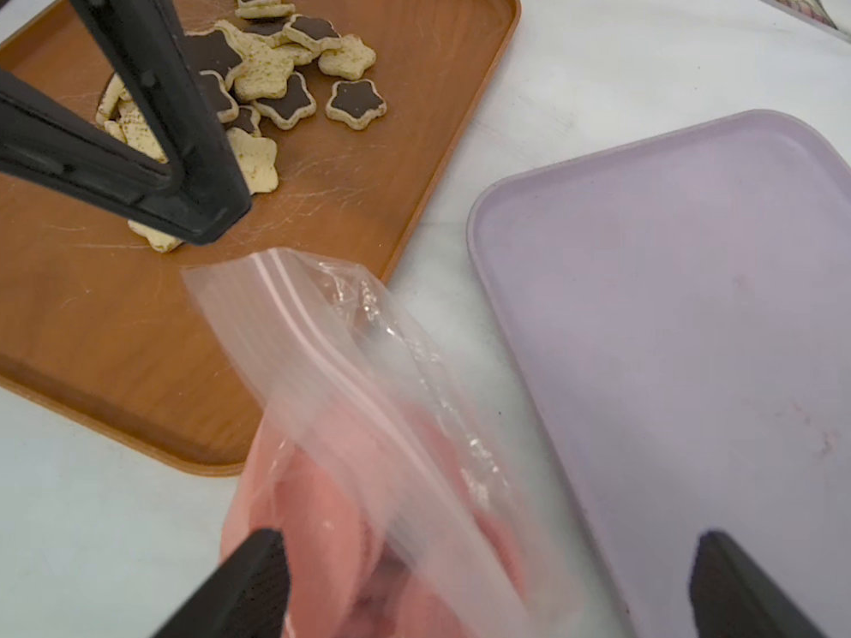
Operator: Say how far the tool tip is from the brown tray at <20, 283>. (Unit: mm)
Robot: 239 millimeters.
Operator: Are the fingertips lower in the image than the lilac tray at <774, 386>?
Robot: Yes.
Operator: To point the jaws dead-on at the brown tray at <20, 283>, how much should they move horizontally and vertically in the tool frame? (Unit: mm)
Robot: Left 193 millimeters, down 29 millimeters.
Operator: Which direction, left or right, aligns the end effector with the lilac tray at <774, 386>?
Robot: Right.
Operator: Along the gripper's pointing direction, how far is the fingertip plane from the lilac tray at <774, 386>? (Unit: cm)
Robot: 14.3 centimeters.
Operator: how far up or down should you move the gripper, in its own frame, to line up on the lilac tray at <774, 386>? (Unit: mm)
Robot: Down 80 millimeters.
